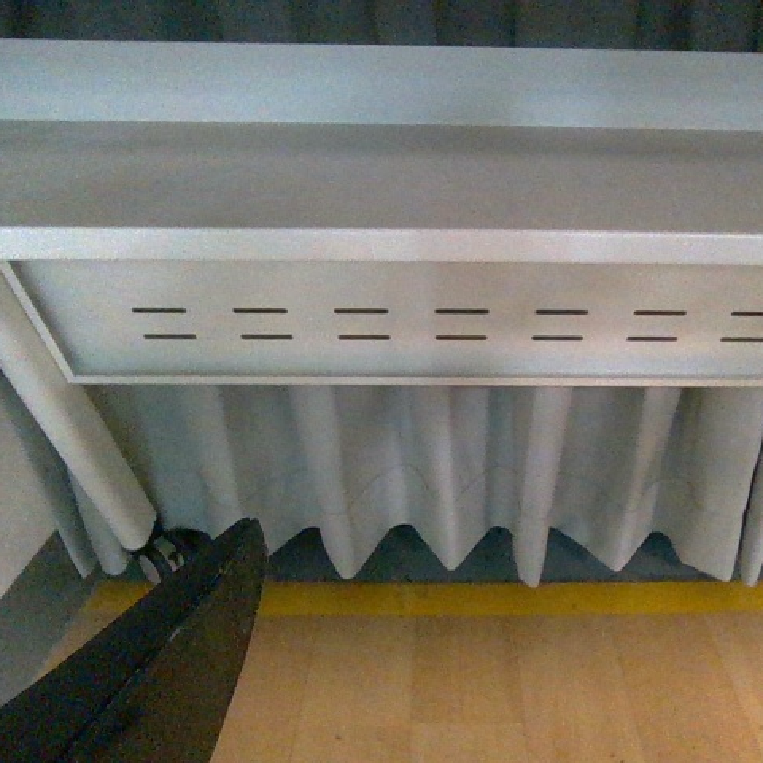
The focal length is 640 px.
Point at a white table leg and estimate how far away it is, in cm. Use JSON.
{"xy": [56, 406], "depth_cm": 57.3}
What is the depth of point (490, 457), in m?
0.761
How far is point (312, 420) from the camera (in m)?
0.683
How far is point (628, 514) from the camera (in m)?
0.761
